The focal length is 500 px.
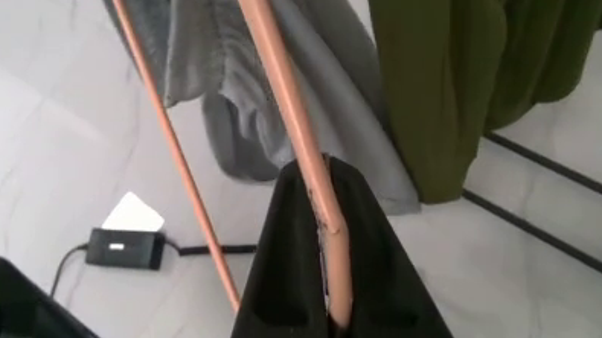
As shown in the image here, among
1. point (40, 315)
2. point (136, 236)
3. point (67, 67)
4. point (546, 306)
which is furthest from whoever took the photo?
point (67, 67)

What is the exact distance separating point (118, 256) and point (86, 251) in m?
0.121

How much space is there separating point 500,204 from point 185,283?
0.752 metres

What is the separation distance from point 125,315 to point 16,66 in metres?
0.965

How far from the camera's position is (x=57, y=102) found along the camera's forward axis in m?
1.487

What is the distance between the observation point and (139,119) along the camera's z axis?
1.408m

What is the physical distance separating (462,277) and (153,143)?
87.4cm

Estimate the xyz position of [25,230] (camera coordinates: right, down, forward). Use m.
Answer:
(-0.784, 0.175, 1.336)

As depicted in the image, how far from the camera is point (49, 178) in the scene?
1.384 m

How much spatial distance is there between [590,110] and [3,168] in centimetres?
156.7

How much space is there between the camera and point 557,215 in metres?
1.022

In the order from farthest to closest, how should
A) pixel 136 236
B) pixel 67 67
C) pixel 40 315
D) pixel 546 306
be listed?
pixel 67 67, pixel 136 236, pixel 546 306, pixel 40 315

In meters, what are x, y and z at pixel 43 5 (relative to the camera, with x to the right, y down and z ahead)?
(-0.911, -0.578, 1.688)

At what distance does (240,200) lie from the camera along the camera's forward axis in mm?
1242

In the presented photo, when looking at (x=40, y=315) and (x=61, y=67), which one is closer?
(x=40, y=315)

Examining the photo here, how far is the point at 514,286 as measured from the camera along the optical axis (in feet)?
3.285

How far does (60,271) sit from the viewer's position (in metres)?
1.270

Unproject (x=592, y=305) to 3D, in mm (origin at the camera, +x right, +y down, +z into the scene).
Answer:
(555, 262, 953)

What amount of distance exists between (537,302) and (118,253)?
965 mm

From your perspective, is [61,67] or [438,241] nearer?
[438,241]

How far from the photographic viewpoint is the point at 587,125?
1.066 m

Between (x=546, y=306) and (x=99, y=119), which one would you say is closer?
(x=546, y=306)

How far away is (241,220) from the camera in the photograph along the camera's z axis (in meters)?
1.219
